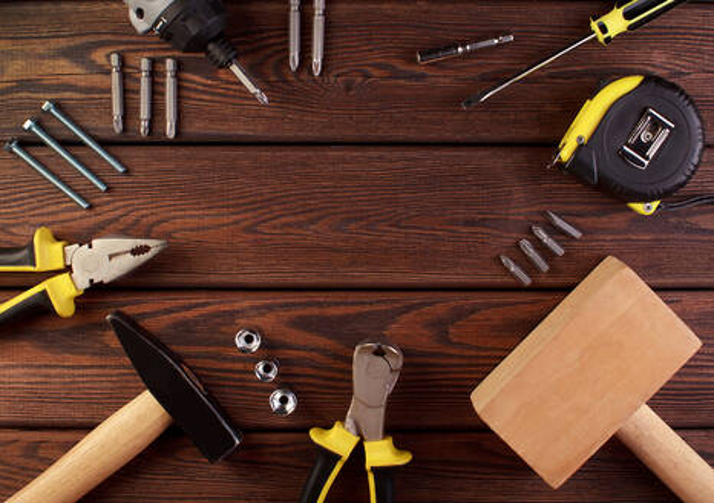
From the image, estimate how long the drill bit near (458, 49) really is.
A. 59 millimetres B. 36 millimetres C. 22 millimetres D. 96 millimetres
A.
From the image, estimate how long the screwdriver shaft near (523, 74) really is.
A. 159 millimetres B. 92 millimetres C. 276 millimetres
B.
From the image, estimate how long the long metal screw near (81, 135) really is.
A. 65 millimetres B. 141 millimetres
A.
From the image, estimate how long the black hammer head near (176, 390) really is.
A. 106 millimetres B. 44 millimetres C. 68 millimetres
A.
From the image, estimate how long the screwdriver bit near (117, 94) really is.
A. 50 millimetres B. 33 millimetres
A.
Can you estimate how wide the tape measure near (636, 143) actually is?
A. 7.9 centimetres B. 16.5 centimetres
A.
